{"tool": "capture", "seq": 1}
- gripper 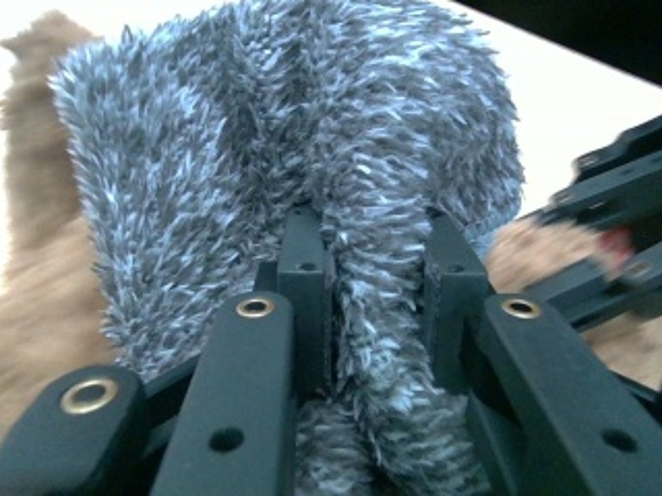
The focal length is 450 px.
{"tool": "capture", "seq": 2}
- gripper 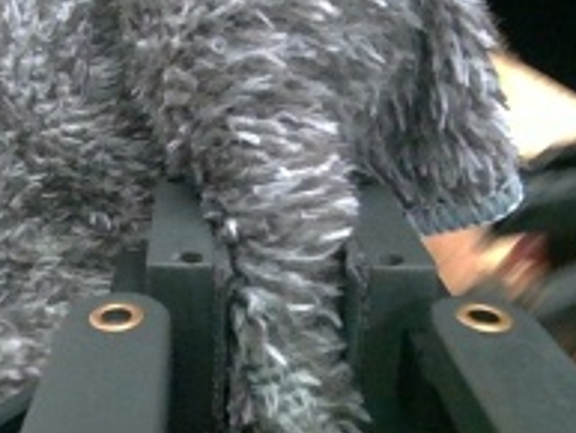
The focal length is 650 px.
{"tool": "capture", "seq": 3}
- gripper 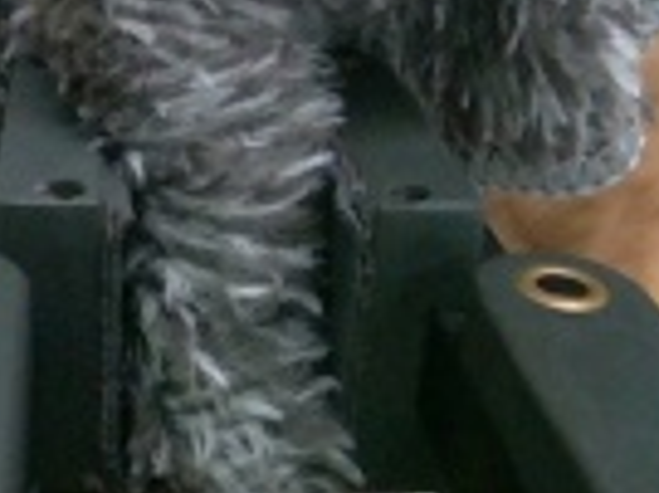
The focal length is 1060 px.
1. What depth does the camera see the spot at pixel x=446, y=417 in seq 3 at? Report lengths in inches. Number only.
3
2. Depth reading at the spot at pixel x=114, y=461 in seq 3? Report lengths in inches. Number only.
4
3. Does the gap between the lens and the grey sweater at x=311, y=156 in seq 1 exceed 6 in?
no
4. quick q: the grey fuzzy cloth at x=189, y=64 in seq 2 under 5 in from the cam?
yes
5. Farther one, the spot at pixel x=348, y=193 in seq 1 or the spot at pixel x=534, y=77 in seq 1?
spot at pixel x=534, y=77 in seq 1
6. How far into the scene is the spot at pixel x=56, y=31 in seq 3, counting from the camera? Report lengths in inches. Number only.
4
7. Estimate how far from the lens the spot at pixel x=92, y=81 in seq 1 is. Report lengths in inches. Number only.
5
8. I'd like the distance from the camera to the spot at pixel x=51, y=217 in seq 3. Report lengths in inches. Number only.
3
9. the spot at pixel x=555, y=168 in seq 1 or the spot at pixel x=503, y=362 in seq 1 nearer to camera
spot at pixel x=503, y=362 in seq 1
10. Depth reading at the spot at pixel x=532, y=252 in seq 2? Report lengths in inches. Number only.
10
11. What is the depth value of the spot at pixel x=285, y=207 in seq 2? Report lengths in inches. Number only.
4
